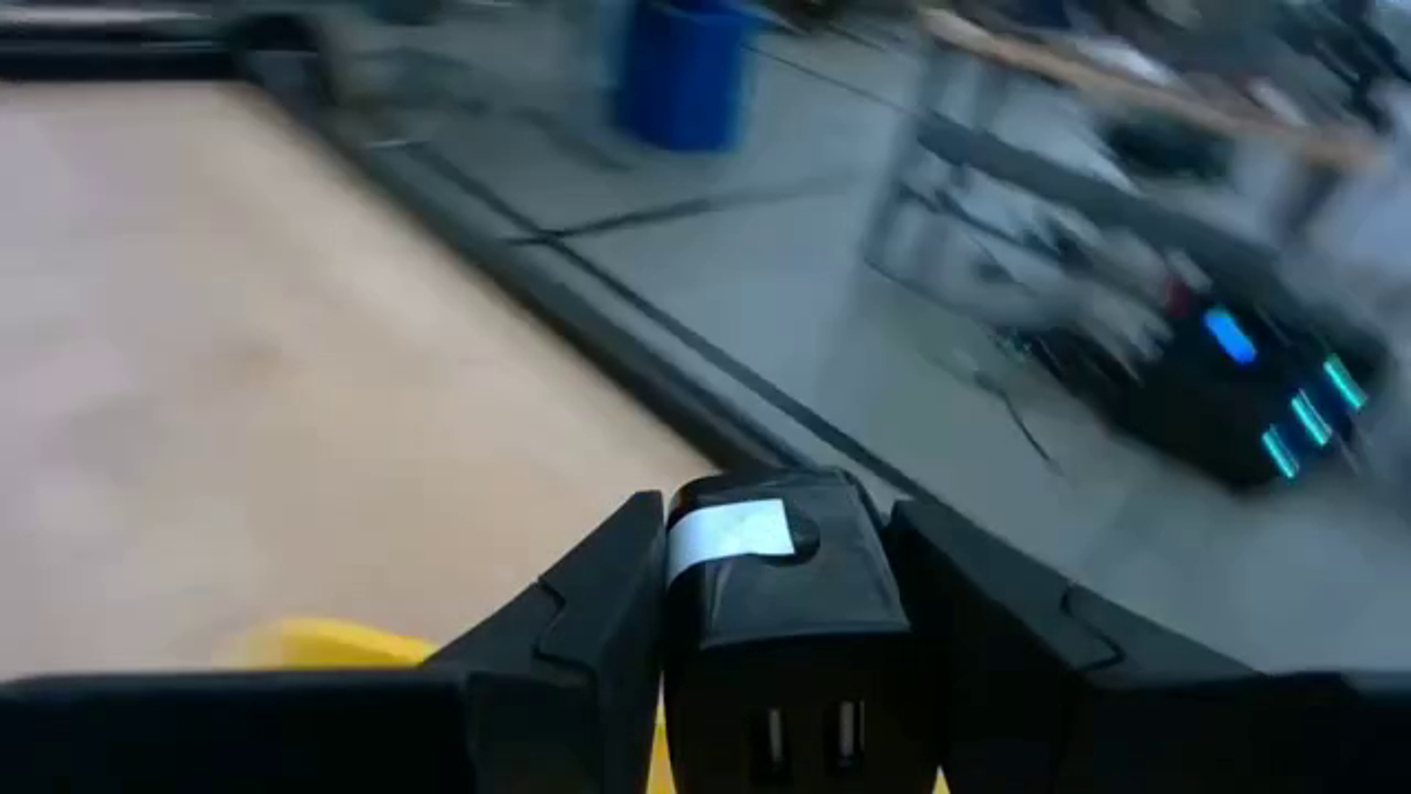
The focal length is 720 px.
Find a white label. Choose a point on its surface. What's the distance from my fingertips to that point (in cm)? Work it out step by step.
Where the fingertips would meet: pixel (777, 527), depth ≈ 10.9 cm
White label: pixel (728, 530), depth ≈ 8.9 cm
Forward = object depth − fingertip depth = 8.9 − 10.9 = -2.0 cm
Right of the fingertips ≈ -0.8 cm
Down from the fingertips ≈ -0.3 cm
Distance = √(forward² + right² + down²) = √((-2.0)² + (-0.8)² + (-0.3)²) = 2.2 cm
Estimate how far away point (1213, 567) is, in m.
1.729
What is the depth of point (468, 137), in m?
3.023
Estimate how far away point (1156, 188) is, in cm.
251.7
